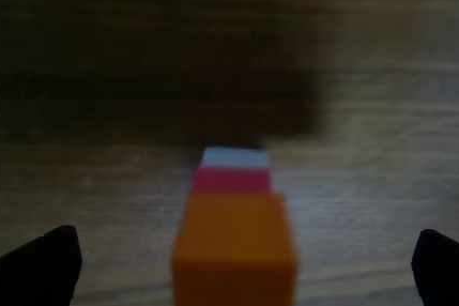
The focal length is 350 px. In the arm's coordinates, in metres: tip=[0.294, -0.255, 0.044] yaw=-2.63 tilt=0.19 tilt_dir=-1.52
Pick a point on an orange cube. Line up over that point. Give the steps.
Orange cube: pixel (235, 265)
Where the gripper would land: (242, 250)
Offset right in the picture ≈ -0.002 m
Offset up in the picture ≈ 0.011 m, ignoring height (the point only appears below the landing spot because of the viewpoint)
Picture right, in the arm's axes = (cos(yaw), sin(yaw)) = (cos(-2.63), sin(-2.63)) = (-0.872, -0.490)
Picture up, in the arm's axes = (-sin(yaw), cos(yaw)) = (0.490, -0.872)
Move = offset right × picture right + offset up × picture up = -0.002 × (-0.872, -0.490) + 0.011 × (0.490, -0.872) = (0.007, -0.009) m
Goal = tip + move = (0.294, -0.255) + (0.007, -0.009) = (0.301, -0.264) m
Distance to move = √(0.007² + (-0.009)²) = 0.011 m
Lined up already (within 0.02 m)? 0.011 < 0.02, so yes
